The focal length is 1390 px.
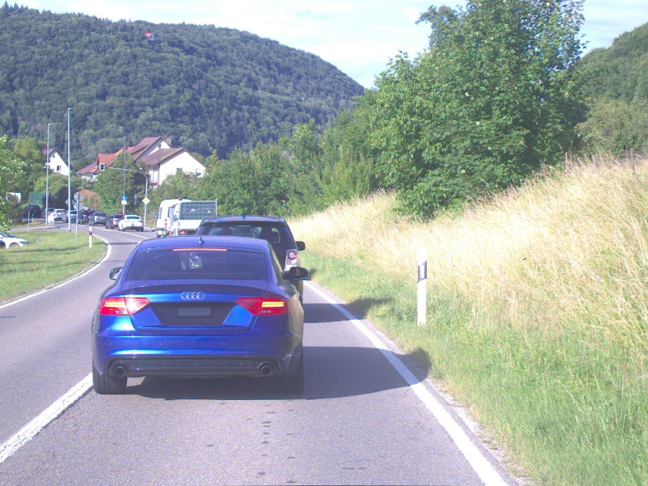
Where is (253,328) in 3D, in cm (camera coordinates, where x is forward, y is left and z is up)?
(1114, 57, -68)

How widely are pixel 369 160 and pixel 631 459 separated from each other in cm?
6302

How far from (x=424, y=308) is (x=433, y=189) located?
2760 centimetres

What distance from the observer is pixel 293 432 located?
10079 millimetres

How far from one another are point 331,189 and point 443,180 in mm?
28935

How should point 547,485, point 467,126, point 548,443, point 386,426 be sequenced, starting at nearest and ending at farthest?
point 547,485 < point 548,443 < point 386,426 < point 467,126

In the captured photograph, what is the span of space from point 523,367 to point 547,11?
2887cm

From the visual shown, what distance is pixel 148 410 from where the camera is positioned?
11266 millimetres

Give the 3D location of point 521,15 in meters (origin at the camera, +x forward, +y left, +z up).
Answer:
(39.17, -5.58, 6.38)

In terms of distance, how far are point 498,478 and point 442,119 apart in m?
39.1

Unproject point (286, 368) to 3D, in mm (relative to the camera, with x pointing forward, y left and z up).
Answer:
(11230, 301, -1007)

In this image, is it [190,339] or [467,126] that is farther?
[467,126]

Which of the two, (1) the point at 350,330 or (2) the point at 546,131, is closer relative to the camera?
(1) the point at 350,330

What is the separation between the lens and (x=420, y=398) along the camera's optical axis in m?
12.1

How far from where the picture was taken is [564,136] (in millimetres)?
42631

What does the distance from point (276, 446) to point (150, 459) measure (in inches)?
36.9

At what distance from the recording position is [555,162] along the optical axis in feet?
133

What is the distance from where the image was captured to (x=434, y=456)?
9.12 m

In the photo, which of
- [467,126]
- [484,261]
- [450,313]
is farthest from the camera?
[467,126]

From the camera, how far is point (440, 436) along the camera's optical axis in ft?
32.8

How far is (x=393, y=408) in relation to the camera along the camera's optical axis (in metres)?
11.5

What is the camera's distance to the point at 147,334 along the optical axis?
438 inches

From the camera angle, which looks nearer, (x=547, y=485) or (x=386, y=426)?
(x=547, y=485)
